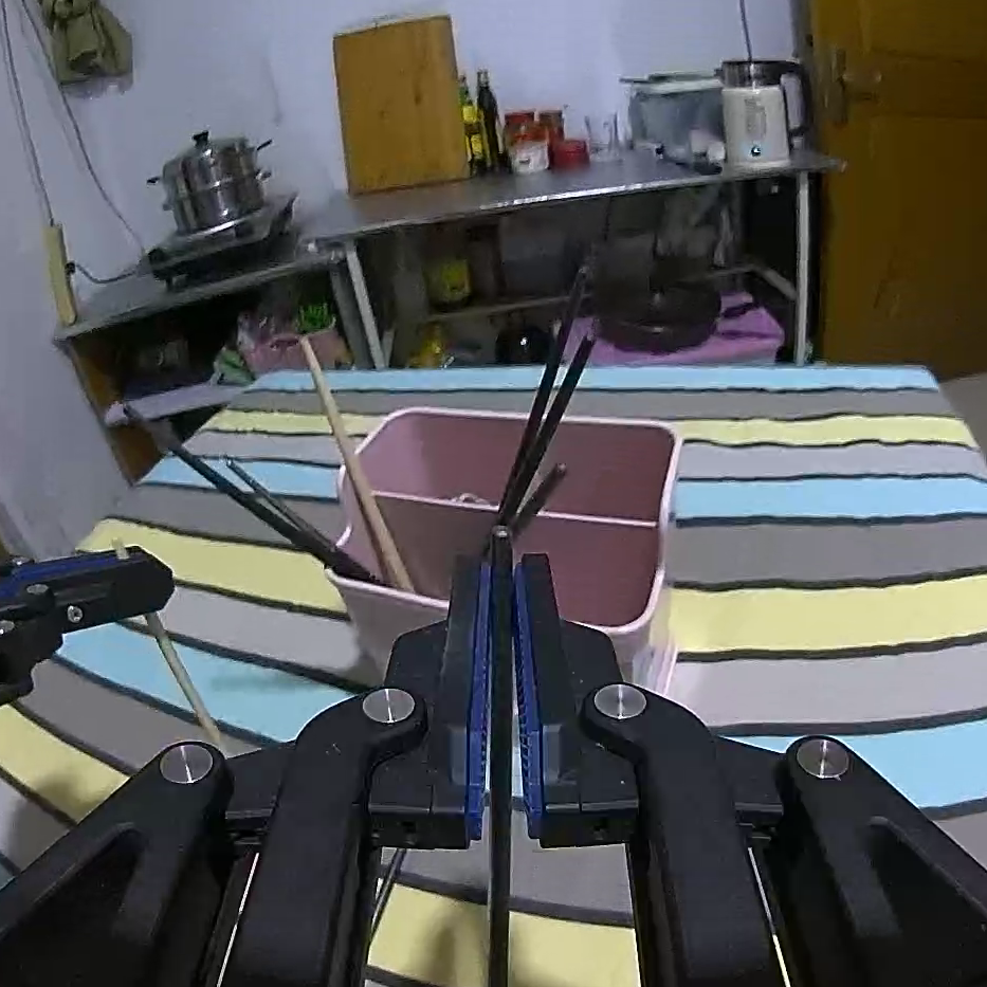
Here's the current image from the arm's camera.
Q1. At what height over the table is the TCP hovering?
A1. 19.8 cm

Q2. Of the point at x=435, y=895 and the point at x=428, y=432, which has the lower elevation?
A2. the point at x=435, y=895

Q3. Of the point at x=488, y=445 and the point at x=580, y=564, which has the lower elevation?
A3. the point at x=580, y=564

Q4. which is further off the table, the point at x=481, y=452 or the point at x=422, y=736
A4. the point at x=422, y=736

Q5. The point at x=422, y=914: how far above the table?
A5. 0.0 cm

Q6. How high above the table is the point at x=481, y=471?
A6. 10.3 cm

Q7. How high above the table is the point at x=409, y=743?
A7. 22.4 cm

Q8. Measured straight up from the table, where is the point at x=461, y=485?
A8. 9.5 cm

